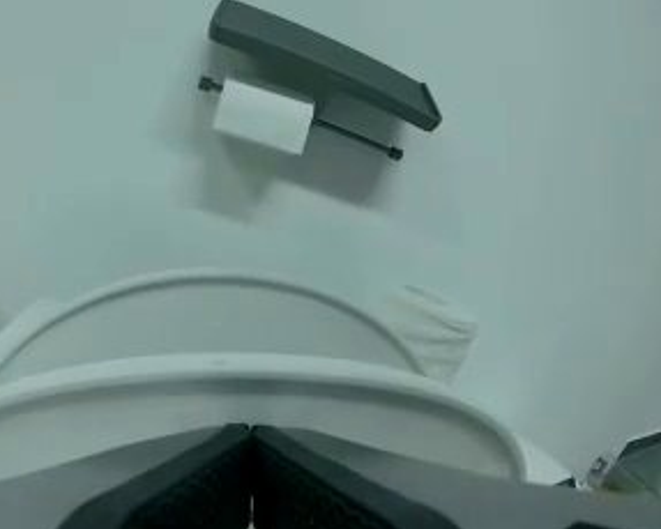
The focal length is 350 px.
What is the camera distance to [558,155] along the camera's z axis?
2.058 feet

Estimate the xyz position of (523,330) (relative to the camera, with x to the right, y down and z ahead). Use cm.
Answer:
(41.6, 13.9, 72.9)

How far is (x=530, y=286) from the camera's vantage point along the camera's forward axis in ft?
2.286

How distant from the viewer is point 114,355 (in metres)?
0.159

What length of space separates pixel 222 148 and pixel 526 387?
847 millimetres

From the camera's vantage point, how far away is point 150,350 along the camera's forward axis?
166mm

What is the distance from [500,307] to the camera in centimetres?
67.9

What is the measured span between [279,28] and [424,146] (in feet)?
0.892

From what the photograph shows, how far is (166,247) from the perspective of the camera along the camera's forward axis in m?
0.421

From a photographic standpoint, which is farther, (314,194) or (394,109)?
(314,194)

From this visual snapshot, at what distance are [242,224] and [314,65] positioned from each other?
0.719ft

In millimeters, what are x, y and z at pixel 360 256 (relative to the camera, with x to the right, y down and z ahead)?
(45, -12, 531)

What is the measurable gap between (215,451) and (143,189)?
0.392m

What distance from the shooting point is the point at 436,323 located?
10.29 inches

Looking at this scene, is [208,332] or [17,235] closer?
[208,332]

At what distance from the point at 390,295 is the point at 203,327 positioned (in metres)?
0.148

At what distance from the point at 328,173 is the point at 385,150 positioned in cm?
8.5

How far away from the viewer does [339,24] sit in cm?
41.3

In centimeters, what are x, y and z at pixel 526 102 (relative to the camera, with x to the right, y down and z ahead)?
(35.2, -27.4, 56.4)

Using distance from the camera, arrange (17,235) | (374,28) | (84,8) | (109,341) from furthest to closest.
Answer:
1. (374,28)
2. (17,235)
3. (84,8)
4. (109,341)

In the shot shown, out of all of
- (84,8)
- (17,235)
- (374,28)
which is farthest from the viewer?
(374,28)

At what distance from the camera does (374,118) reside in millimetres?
473

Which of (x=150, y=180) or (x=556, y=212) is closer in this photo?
(x=150, y=180)
